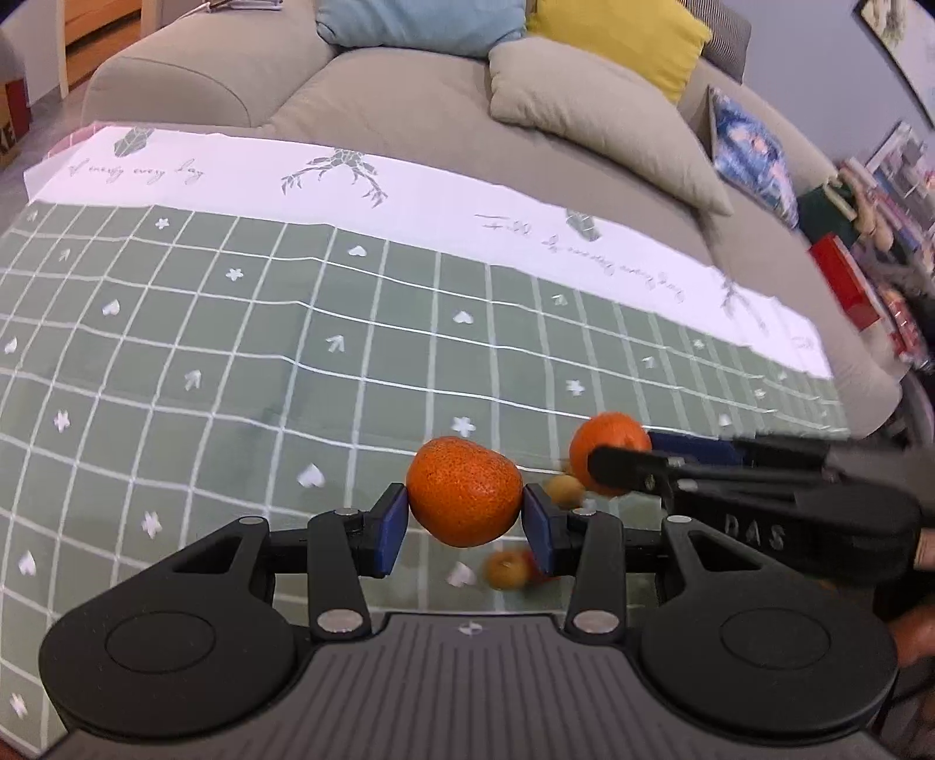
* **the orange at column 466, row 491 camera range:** 5.6 in
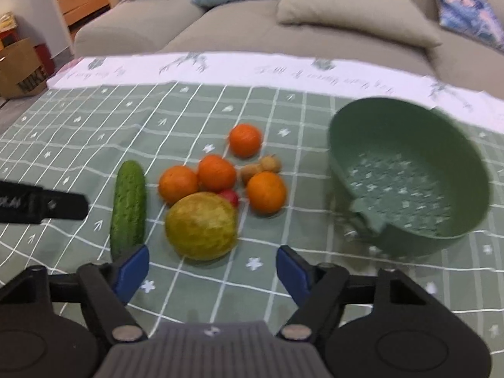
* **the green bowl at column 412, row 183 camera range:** 11.7 in
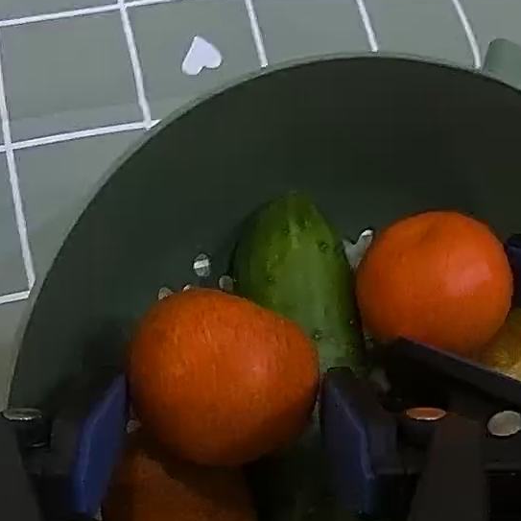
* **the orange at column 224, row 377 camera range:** 5.6 in
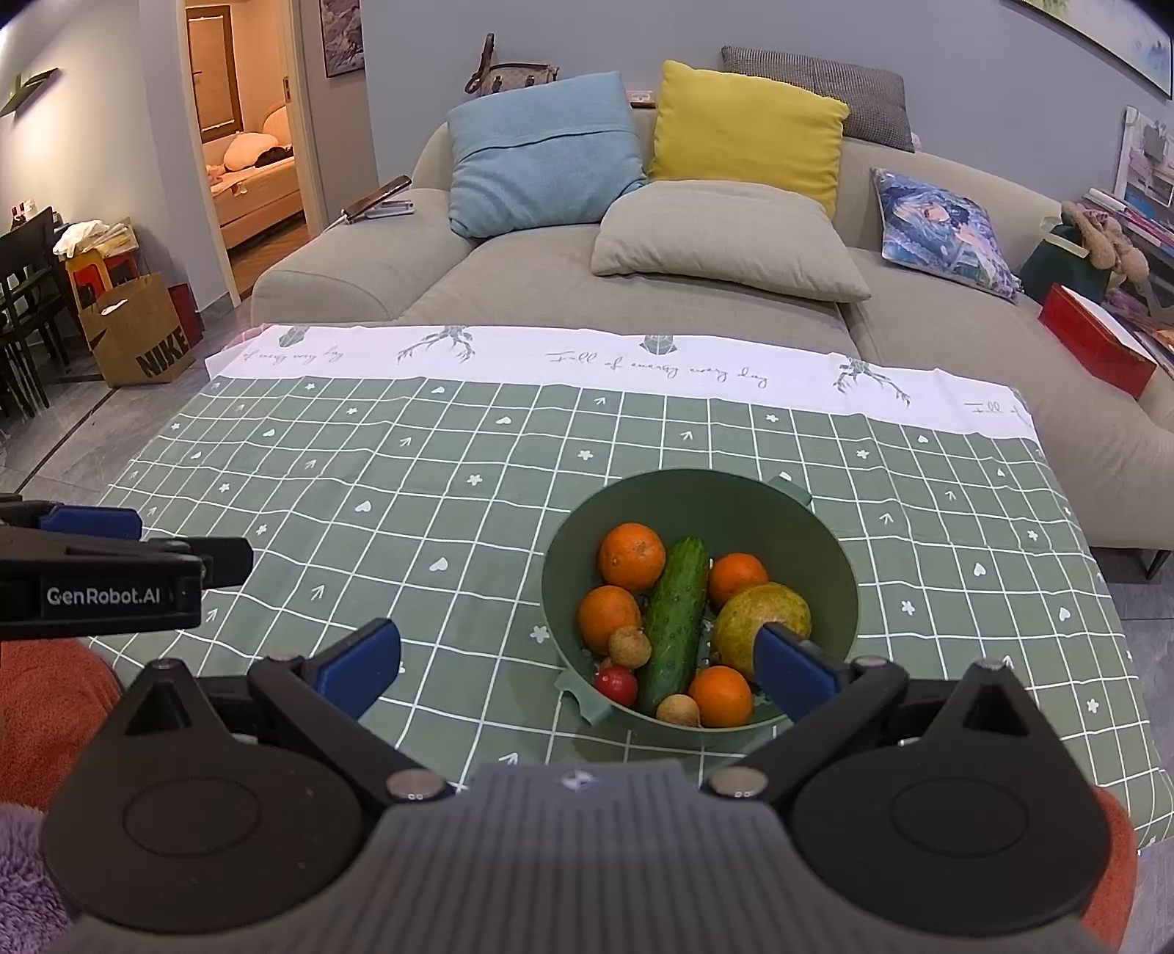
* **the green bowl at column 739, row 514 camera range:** 14.9 in
